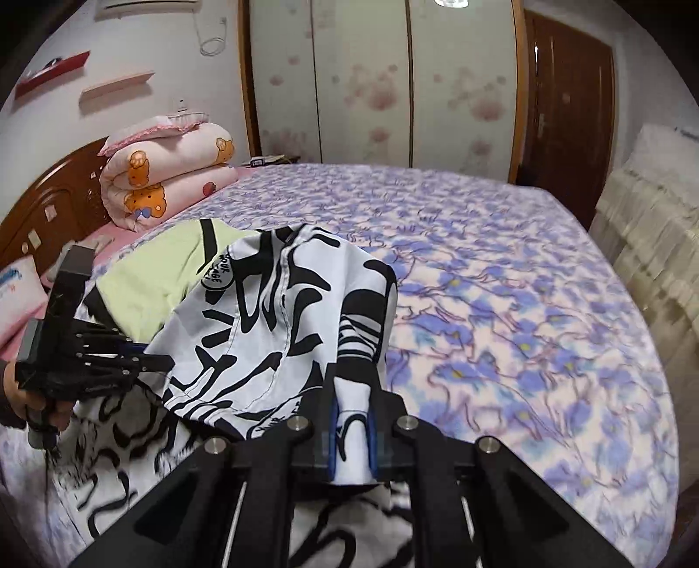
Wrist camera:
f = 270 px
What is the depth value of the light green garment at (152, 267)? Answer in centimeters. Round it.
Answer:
35
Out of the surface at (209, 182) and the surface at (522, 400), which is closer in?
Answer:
surface at (522, 400)
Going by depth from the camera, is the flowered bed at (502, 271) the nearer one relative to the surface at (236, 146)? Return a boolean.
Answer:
True
